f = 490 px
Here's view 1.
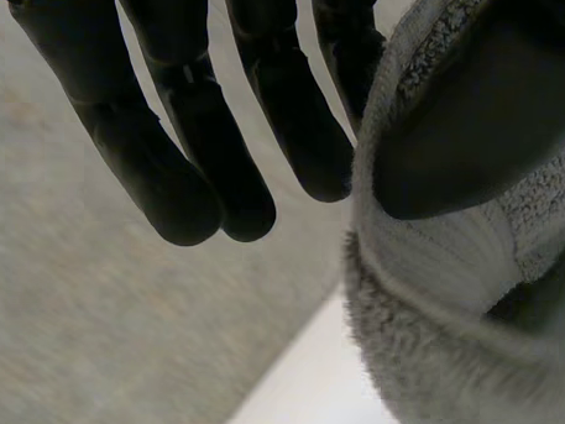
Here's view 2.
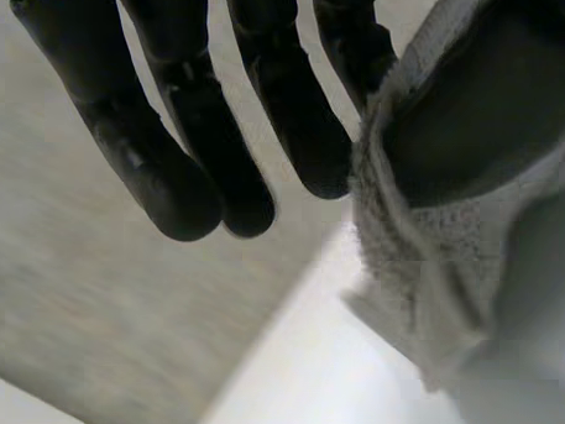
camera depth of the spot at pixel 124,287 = 0.614 m
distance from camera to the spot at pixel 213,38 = 0.633 m
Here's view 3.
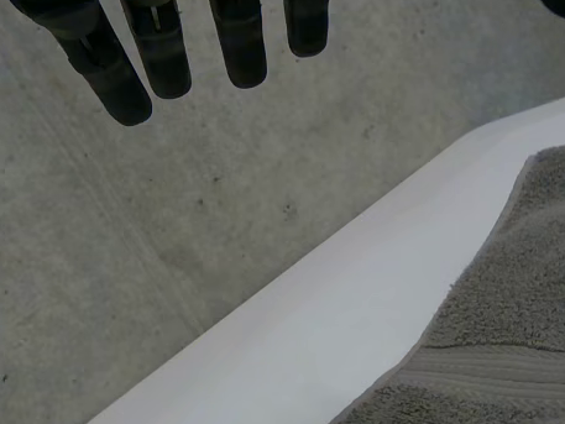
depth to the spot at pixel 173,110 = 0.688 m
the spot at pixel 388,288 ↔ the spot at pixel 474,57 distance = 0.704 m
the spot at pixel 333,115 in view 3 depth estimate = 0.804 m
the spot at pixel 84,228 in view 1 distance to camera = 0.553 m
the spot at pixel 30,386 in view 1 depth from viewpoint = 0.535 m
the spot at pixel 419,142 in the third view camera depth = 0.883 m
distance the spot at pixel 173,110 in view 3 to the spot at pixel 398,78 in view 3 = 0.417 m
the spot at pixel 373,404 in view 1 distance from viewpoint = 0.374 m
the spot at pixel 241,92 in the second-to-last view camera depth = 0.642 m
